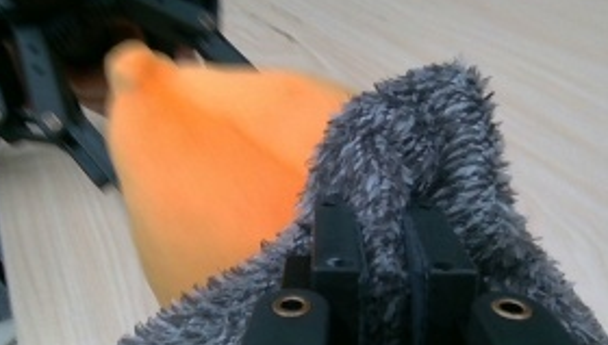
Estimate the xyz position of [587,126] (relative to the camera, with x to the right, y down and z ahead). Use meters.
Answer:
(0.174, -0.028, 0.283)

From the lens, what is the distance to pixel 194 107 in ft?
0.512

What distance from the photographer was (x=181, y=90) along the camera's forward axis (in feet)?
0.521

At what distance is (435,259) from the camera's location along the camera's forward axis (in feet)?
0.235

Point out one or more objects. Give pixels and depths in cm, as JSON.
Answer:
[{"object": "cloth", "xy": [420, 139], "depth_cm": 9.6}, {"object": "plush", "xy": [200, 163], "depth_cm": 14.9}]

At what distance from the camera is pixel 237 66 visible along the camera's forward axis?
202mm

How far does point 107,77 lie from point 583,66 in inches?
12.32

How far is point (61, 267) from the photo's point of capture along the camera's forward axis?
0.270m

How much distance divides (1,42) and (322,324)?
20.6cm

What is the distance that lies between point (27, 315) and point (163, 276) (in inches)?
5.87

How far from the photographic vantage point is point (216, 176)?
0.147 meters

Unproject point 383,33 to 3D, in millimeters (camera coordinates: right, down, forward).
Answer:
(70, -122, 419)

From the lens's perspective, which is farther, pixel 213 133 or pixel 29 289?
pixel 29 289

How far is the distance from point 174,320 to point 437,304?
1.86 inches

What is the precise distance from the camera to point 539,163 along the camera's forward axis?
10.46 inches

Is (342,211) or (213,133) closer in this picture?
(342,211)

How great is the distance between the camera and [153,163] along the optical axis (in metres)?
0.150

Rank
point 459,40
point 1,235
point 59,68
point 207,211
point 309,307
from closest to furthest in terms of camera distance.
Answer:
point 309,307, point 207,211, point 59,68, point 1,235, point 459,40
